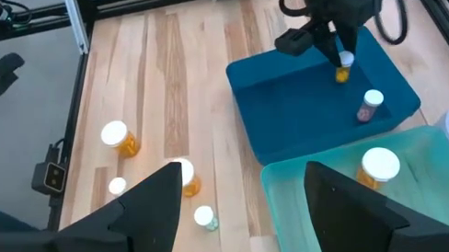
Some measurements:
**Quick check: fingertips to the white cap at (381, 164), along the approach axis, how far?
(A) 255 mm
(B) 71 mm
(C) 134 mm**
(A)

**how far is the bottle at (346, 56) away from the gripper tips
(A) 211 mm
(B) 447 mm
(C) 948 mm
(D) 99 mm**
(B)

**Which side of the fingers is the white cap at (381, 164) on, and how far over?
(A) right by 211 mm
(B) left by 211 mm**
(A)

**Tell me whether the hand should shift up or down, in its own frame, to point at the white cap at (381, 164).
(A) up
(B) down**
(B)

